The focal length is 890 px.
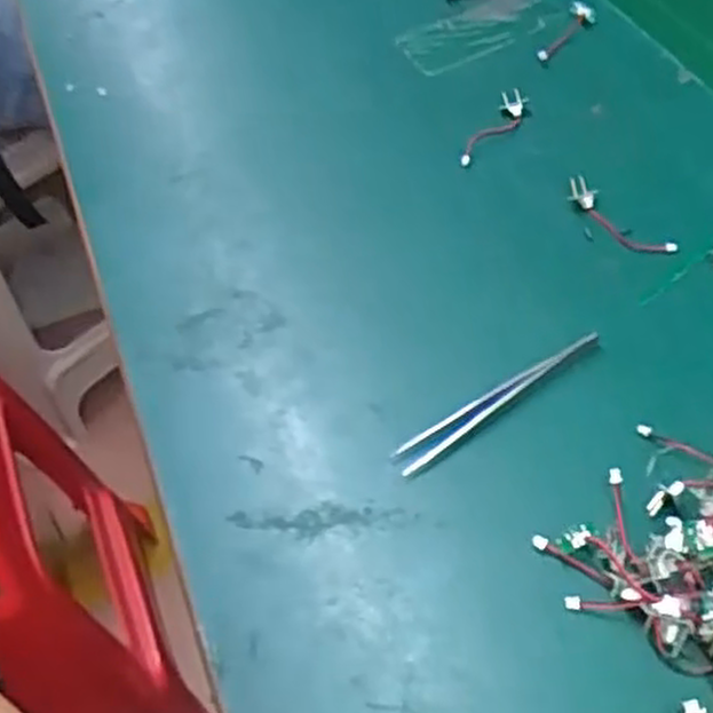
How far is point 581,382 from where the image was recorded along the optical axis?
1.238ft

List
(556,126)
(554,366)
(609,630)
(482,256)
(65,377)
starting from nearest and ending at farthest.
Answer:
(609,630), (554,366), (482,256), (556,126), (65,377)

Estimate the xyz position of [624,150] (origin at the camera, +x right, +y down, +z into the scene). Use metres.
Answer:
(0.144, -0.111, 0.463)

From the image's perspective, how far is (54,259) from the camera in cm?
160.7

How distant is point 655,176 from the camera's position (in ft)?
1.466

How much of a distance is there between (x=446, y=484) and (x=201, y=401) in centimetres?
11.8

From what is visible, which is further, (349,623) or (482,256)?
(482,256)

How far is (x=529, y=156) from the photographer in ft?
1.537

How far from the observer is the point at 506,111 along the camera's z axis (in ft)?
1.601

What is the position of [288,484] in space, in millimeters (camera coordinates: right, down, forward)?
(-27, 51, 366)

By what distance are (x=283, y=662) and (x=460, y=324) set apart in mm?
164

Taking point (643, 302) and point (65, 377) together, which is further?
point (65, 377)

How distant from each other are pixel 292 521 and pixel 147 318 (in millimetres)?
138

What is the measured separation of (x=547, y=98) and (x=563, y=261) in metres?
0.133

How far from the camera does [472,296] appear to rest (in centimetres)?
41.4

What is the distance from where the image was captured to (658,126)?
474 millimetres

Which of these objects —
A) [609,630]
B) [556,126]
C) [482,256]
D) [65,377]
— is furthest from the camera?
[65,377]

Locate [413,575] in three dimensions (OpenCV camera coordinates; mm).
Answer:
(22, 81, 334)

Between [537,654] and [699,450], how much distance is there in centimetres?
10.6

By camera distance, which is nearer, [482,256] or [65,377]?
[482,256]

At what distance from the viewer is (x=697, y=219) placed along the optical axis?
16.79 inches

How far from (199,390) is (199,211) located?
0.130 meters

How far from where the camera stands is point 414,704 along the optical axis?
307 mm
